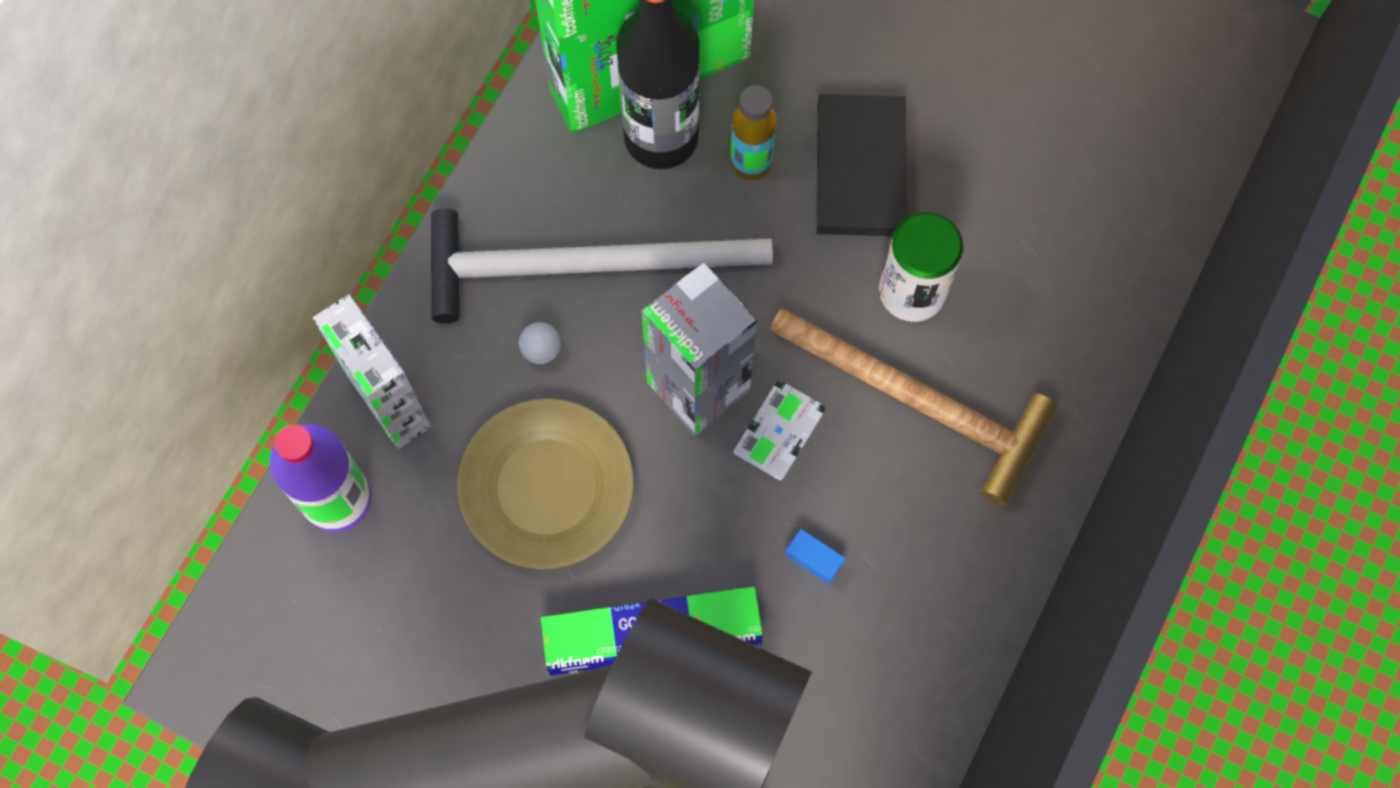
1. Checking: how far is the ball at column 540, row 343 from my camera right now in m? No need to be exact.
1.7 m
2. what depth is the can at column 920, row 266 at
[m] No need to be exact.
1.6 m
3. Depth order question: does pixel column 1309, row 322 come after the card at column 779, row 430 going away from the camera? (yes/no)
Yes
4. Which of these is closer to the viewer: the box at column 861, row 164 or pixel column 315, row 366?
The box at column 861, row 164
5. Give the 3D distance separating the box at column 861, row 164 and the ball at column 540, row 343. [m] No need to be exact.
0.4 m
